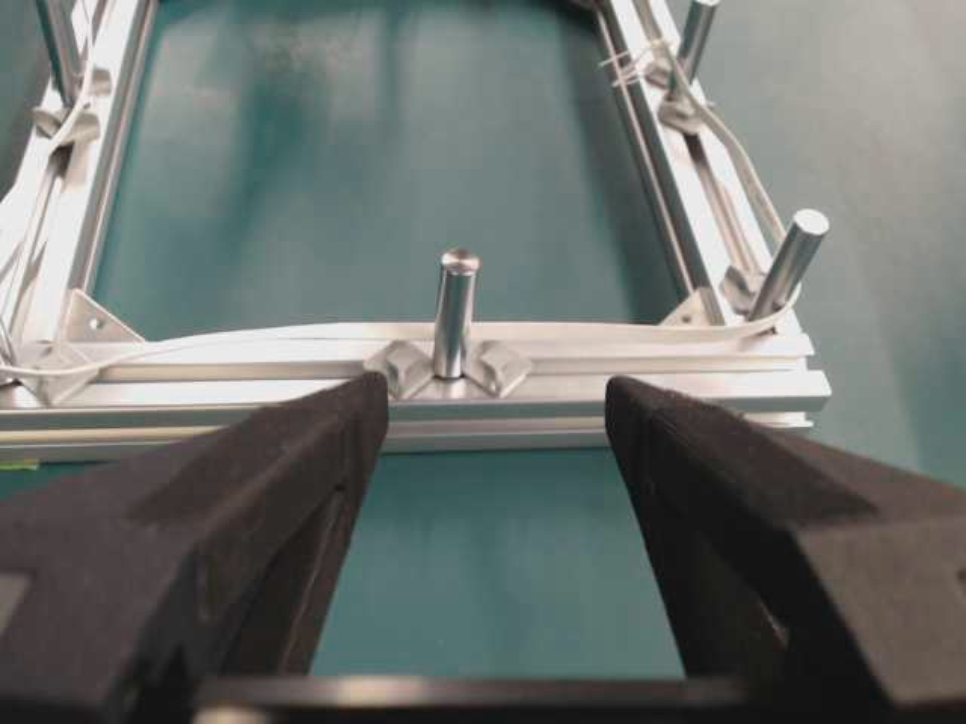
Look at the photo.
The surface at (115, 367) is 0.026 meters above the tabletop.
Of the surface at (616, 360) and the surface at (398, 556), the surface at (398, 556) is lower.
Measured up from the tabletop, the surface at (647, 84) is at 0.026 meters.
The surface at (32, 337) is 0.027 meters above the tabletop.
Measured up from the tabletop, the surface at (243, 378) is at 0.023 meters.
